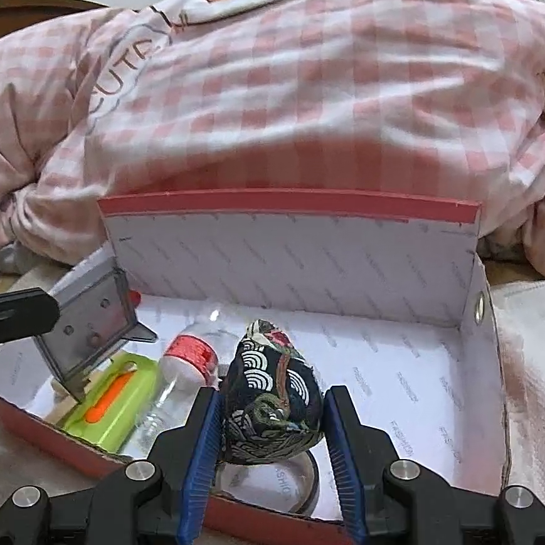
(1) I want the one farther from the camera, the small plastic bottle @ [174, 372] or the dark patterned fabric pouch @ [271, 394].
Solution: The small plastic bottle
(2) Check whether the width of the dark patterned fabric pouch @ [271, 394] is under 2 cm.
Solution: No
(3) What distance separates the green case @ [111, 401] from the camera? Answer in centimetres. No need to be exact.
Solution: 20 cm
